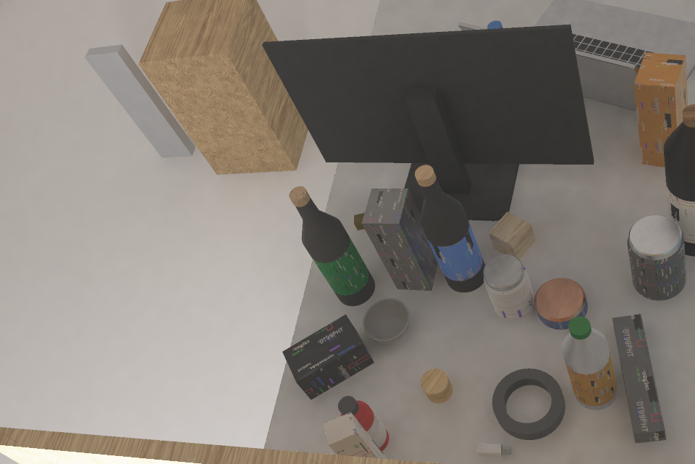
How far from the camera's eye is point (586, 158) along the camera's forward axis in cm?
153.0

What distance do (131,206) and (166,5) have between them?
2.588 feet

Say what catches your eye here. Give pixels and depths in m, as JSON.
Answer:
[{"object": "bottle", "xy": [449, 234], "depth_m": 1.420}, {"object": "jar", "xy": [508, 287], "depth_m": 1.411}]

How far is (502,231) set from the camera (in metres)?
1.54

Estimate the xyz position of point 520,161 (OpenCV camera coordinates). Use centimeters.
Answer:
(31.5, -12.9, 158.7)

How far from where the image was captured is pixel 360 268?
1.57m

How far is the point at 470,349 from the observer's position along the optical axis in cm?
149.1

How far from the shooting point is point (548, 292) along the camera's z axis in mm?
1464

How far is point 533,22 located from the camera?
6.221ft

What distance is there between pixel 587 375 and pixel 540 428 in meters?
0.13

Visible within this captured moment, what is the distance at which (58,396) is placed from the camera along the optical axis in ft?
9.46

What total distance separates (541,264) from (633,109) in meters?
0.38

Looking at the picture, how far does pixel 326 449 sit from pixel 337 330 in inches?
7.94

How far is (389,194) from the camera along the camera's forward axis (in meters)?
1.46

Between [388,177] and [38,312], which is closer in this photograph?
[388,177]

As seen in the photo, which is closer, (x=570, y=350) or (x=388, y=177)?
(x=570, y=350)

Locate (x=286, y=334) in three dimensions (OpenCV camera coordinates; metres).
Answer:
(-0.192, 0.321, 2.724)

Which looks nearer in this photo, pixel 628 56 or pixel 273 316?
pixel 628 56
